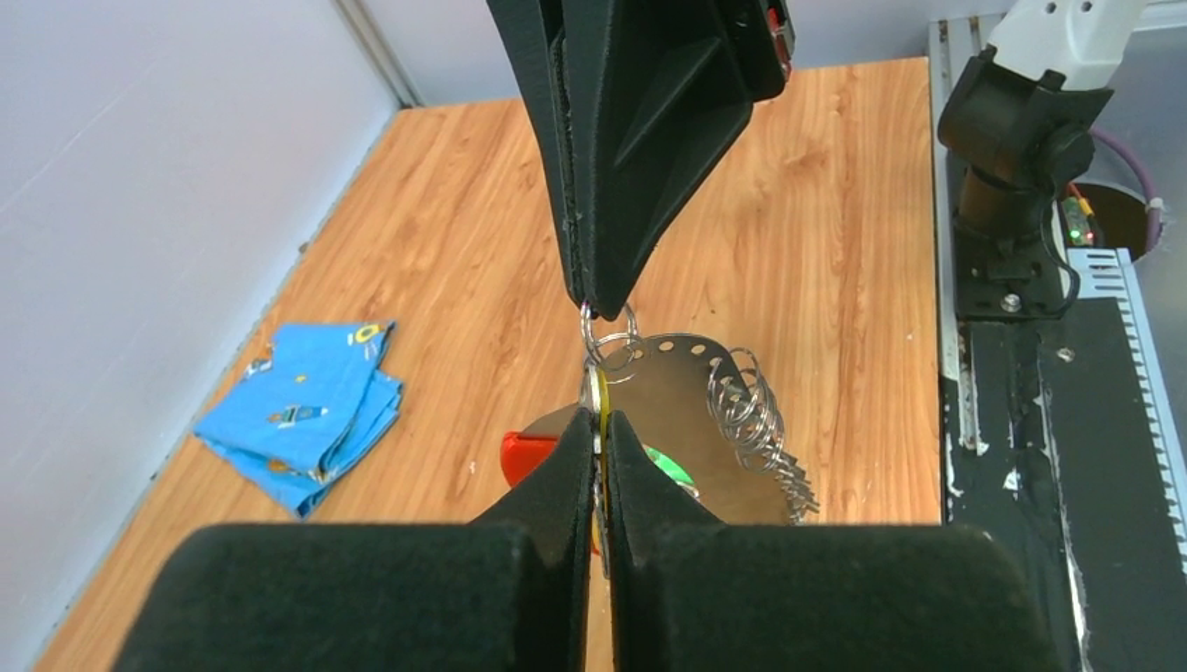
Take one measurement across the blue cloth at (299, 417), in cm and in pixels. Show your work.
Physical span ≈ 18.9 cm
Edge pixels: (248, 477), (380, 324)
Apparent span = sqrt((380 - 248)^2 + (477 - 324)^2) = 202 px
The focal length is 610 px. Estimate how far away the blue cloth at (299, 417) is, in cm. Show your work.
Distance = focal length * physical span / apparent span = 610 * 18.9 / 202 = 57.1 cm
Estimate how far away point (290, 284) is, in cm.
73.5
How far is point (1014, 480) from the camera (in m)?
0.389
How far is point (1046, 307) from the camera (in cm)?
44.0
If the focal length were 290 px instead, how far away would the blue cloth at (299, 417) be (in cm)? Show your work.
Distance = focal length * physical span / apparent span = 290 * 18.9 / 202 = 27.1 cm
